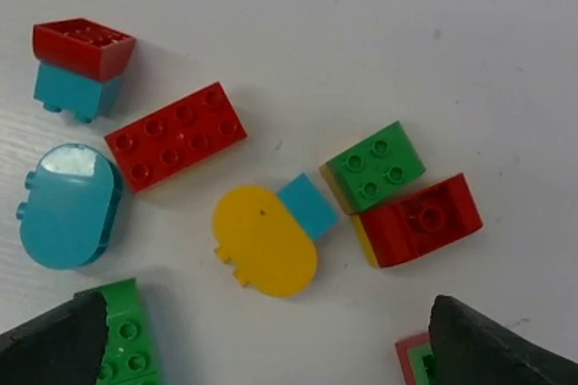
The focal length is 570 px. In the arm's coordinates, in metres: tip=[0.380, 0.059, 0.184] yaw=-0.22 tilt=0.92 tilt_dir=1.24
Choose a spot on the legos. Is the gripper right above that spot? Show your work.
Legos: pixel (263, 242)
Spot straight below the gripper: (239, 281)
Gap right in the picture ≈ 0.013 m
Gap up in the picture ≈ 0.020 m
Picture right, in the arm's axes = (cos(yaw), sin(yaw)) = (cos(-0.22), sin(-0.22)) = (0.976, -0.218)
Picture up, in the arm's axes = (-sin(yaw), cos(yaw)) = (0.218, 0.976)
Move = gap right * picture right + gap up * picture up = 0.013 * (0.976, -0.218) + 0.020 * (0.218, 0.976) = (0.017, 0.017) m
Goal = tip + move = (0.380, 0.059) + (0.017, 0.017) = (0.397, 0.076) m
Length of the move = sqrt(0.017^2 + 0.017^2) = 0.024 m
Lined up (within 0.02 m)? 0.024 >= 0.02, so no
